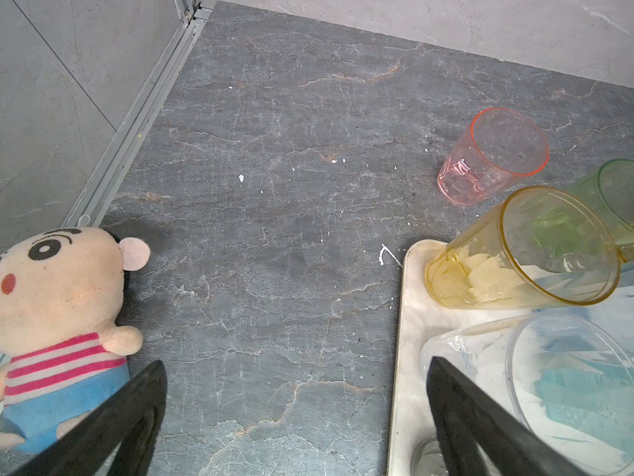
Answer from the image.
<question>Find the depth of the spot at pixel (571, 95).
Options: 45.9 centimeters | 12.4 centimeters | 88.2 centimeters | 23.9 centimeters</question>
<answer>45.9 centimeters</answer>
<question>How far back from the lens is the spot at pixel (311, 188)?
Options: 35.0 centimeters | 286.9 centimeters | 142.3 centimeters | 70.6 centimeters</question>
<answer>35.0 centimeters</answer>
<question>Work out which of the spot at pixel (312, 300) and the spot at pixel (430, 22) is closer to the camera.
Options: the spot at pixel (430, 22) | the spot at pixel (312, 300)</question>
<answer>the spot at pixel (312, 300)</answer>
